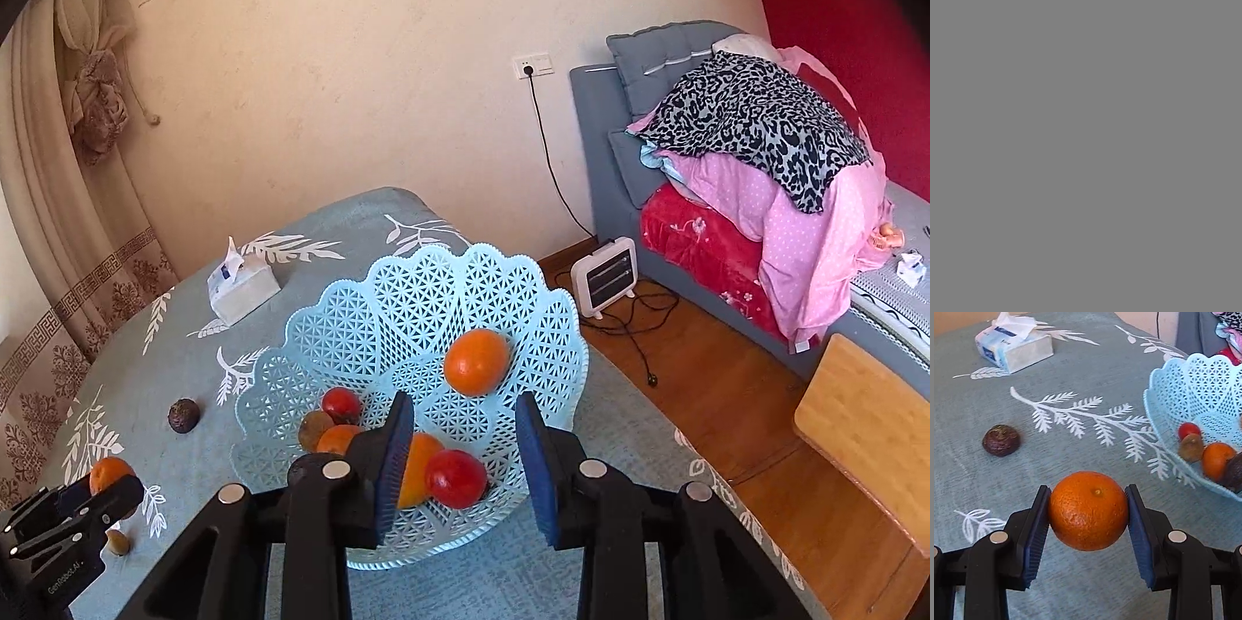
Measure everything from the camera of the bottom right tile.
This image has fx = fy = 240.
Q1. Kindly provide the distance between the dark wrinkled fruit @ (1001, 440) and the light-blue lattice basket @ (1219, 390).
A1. 279 millimeters.

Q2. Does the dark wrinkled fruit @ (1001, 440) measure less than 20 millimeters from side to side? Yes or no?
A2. No.

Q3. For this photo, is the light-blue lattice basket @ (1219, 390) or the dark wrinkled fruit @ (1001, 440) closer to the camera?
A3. The dark wrinkled fruit.

